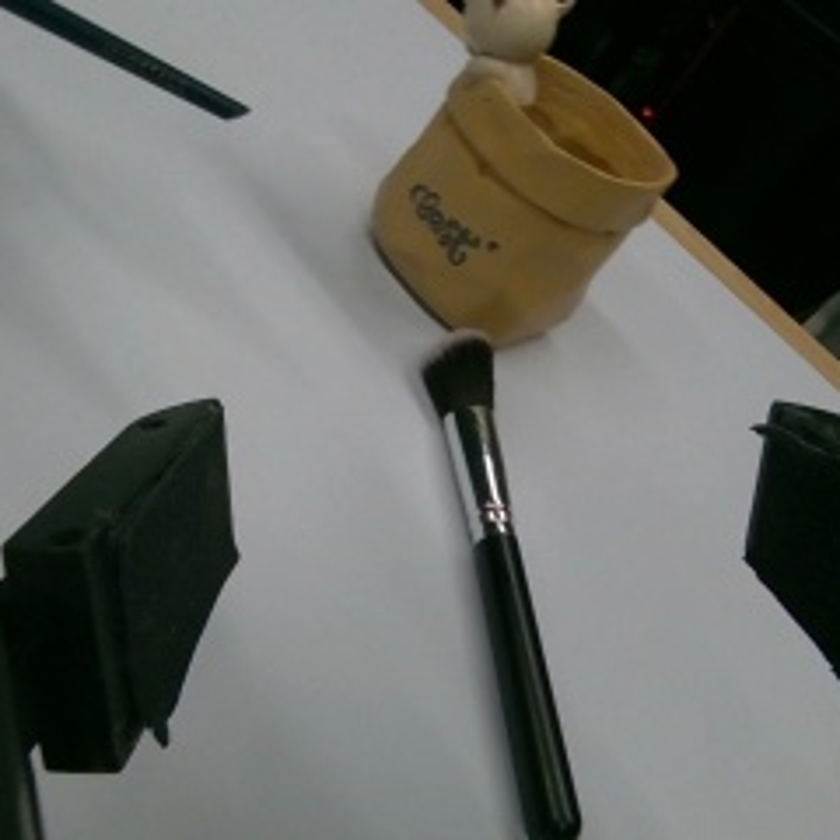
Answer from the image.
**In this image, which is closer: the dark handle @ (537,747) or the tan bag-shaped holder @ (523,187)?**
dark handle

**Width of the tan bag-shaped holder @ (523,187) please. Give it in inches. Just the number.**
3.9

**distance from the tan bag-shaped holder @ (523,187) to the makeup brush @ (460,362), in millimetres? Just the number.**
56

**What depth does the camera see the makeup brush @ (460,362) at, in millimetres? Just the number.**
236

